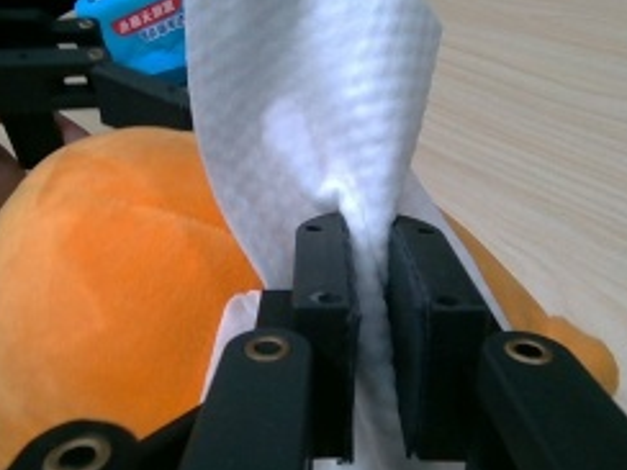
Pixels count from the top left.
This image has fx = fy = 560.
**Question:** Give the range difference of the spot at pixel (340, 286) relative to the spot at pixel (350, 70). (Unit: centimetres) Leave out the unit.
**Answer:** -2.3

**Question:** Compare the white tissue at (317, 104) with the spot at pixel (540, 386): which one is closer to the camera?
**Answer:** spot at pixel (540, 386)

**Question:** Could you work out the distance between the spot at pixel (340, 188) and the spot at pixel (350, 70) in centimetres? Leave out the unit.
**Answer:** 2.2

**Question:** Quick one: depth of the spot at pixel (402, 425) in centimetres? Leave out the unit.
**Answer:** 8.9

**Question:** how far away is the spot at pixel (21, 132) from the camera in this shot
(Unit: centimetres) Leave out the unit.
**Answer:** 19.4

